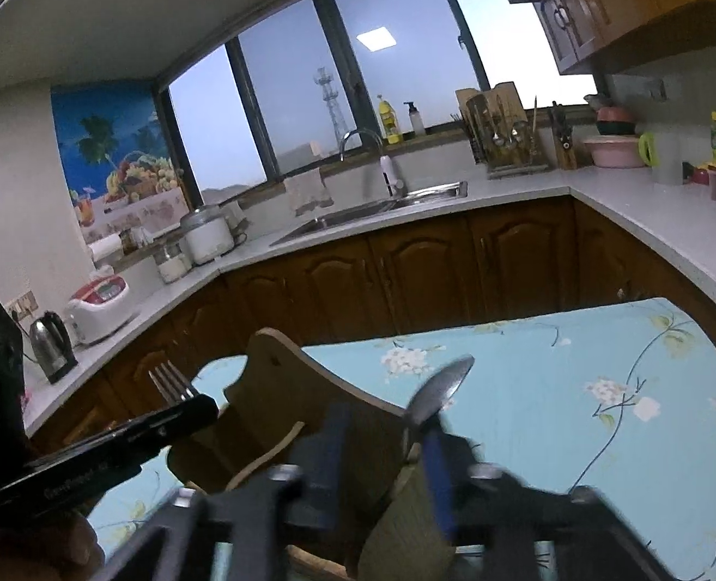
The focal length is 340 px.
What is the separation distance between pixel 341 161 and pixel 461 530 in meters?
1.716

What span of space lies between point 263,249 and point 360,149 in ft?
2.346

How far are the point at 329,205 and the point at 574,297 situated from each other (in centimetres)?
124.7

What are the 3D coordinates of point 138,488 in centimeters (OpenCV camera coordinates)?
(-30.1, 25.2, 31.7)

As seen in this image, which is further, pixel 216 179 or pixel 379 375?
pixel 216 179

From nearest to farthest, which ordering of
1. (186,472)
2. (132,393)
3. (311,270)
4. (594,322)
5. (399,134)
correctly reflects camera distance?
(186,472) < (594,322) < (132,393) < (311,270) < (399,134)

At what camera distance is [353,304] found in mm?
1289

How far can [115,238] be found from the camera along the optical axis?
142.7 cm

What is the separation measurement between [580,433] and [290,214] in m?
1.789

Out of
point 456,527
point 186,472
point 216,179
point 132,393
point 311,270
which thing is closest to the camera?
point 456,527

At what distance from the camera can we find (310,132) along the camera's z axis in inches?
69.71

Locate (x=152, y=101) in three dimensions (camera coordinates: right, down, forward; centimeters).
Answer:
(-148.1, -139.1, 180.0)

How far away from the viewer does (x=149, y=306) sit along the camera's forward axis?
4.143 ft

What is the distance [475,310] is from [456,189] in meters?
0.478

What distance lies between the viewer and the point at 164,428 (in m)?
0.135

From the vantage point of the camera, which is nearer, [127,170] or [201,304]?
[201,304]

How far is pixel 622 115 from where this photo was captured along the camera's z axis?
90.6 cm

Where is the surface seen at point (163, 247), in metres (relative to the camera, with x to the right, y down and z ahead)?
(-1.046, -0.252, 1.588)

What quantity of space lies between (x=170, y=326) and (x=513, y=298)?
4.160 ft

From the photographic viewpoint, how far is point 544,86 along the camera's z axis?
126.1 centimetres

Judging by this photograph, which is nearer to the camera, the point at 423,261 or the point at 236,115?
the point at 423,261

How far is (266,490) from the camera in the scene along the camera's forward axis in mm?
71

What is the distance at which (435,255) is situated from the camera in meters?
1.114
